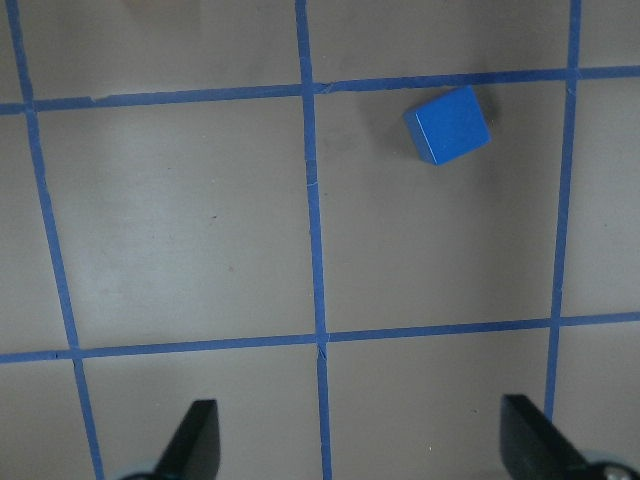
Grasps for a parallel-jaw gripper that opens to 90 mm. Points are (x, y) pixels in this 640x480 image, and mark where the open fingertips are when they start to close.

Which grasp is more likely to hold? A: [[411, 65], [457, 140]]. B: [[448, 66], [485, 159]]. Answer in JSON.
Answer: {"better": "B", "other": "finger_hits_object"}

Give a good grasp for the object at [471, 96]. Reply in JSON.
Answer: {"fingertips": [[413, 171], [465, 75]]}

